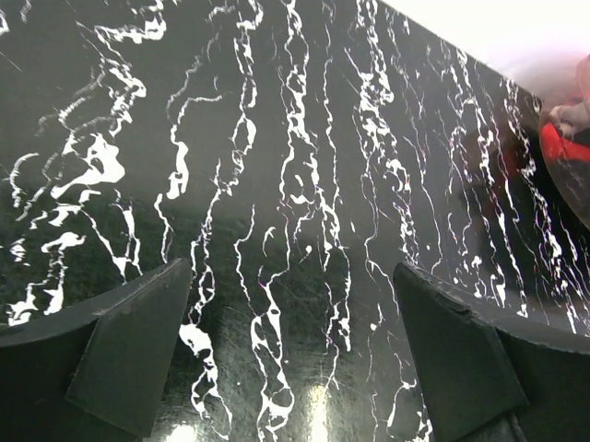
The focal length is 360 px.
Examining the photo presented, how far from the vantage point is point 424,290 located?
0.115 m

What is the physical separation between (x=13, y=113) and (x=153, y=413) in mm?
233

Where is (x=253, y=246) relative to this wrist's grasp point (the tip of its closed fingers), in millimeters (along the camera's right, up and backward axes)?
(-33, 2, -141)

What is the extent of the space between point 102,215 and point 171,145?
0.079 m

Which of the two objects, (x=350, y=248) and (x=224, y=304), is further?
(x=350, y=248)

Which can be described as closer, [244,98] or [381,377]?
[381,377]

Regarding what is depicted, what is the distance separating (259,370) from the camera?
0.256m

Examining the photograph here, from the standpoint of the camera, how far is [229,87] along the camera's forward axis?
0.340 metres

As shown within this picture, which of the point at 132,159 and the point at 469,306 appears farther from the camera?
the point at 132,159

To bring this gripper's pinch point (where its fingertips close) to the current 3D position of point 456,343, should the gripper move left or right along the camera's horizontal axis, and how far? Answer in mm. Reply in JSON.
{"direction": "right", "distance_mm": 44}

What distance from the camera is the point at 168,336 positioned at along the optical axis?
0.414 feet

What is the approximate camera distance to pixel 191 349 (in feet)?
0.784

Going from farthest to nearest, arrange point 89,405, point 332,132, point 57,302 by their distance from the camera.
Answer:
point 332,132 > point 57,302 > point 89,405

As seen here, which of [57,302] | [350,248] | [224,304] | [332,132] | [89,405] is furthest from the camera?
[332,132]

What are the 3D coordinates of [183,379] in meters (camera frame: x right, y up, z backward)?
(-0.072, -0.100, -0.230)

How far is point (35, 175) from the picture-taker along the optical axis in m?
0.232

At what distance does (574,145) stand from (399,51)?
0.306m

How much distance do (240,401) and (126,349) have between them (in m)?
0.170

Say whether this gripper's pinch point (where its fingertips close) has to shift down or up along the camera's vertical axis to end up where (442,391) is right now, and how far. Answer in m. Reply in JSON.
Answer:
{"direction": "down", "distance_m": 0.028}

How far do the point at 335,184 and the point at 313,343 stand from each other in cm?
15.6

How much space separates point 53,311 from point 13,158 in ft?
0.339

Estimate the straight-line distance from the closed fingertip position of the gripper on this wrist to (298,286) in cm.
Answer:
15.1

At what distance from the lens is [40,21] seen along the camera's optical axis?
272 millimetres

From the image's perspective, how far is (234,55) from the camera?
1.175ft

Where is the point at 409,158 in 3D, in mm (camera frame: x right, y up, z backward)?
(139, 80, -439)

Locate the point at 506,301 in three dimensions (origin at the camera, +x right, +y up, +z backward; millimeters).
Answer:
(253, -93, -428)

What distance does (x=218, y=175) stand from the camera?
0.298m
